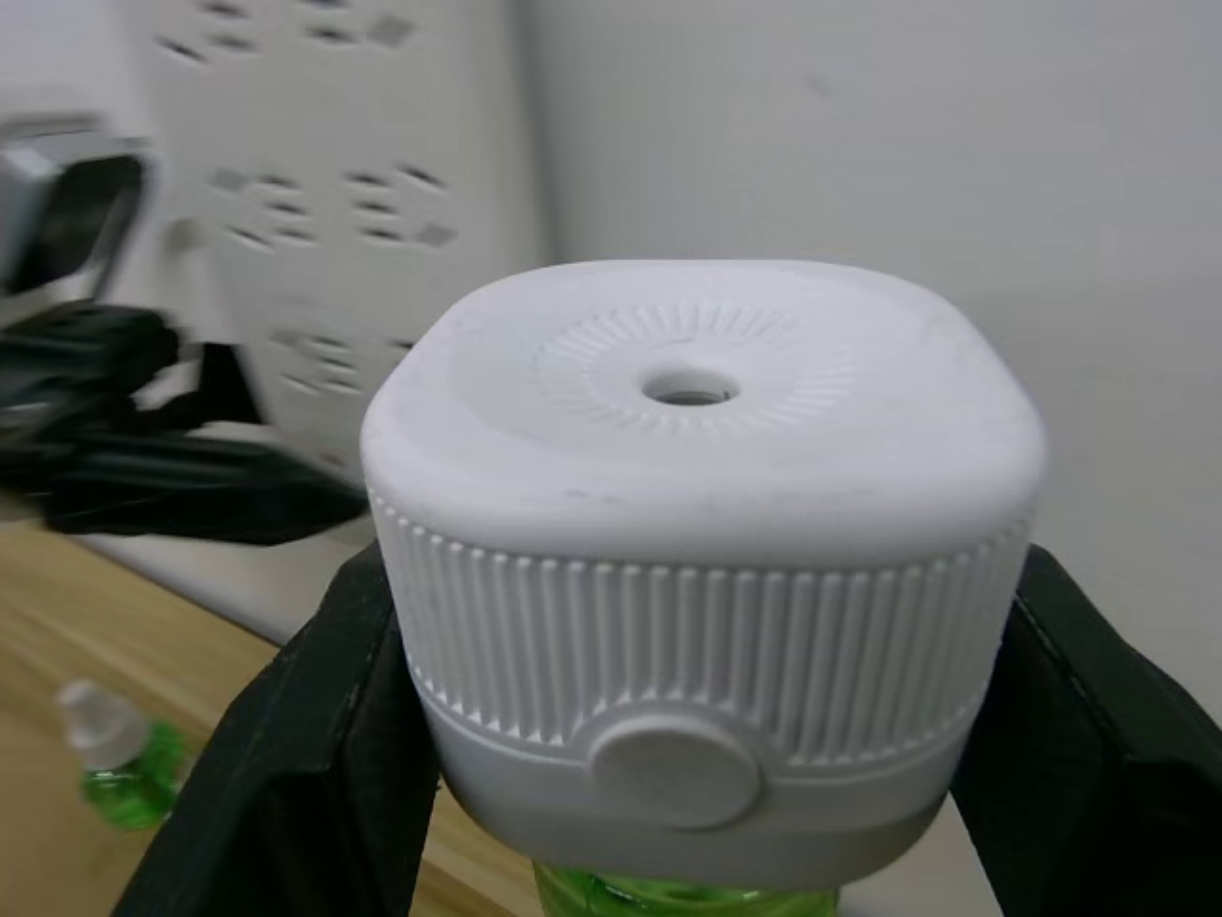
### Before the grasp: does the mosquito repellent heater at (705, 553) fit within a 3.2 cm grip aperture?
No.

